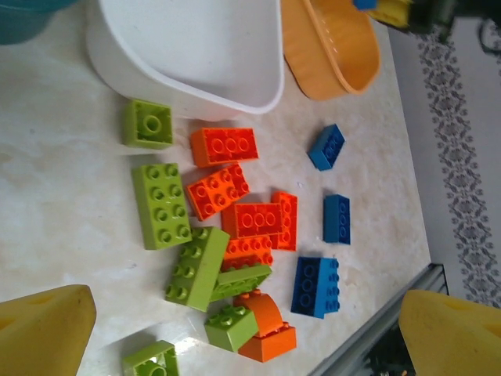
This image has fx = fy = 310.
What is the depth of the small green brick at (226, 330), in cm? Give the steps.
Real span ≈ 4.3 cm
Opposite edges: (212, 344), (250, 310)
Span in pixels = √((250 - 212)² + (344 - 310)²) = 51 px
Distance = focal length × real span / span in pixels = 310 × 4.3 / 51 = 26.1 cm
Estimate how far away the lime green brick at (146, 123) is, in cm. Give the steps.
Real span ≈ 3.5 cm
Opposite edges: (124, 122), (172, 126)
Span in pixels = √((172 - 124)² + (126 - 122)²) = 48 px
Distance = focal length × real span / span in pixels = 310 × 3.5 / 48 = 22.6 cm
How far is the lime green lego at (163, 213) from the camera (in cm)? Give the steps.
Real span ≈ 6.1 cm
Opposite edges: (154, 164), (169, 246)
Span in pixels = √((169 - 154)² + (246 - 164)²) = 83 px
Distance = focal length × real span / span in pixels = 310 × 6.1 / 83 = 22.8 cm
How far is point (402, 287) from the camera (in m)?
0.56
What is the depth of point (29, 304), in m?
0.08
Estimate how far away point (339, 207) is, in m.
0.41
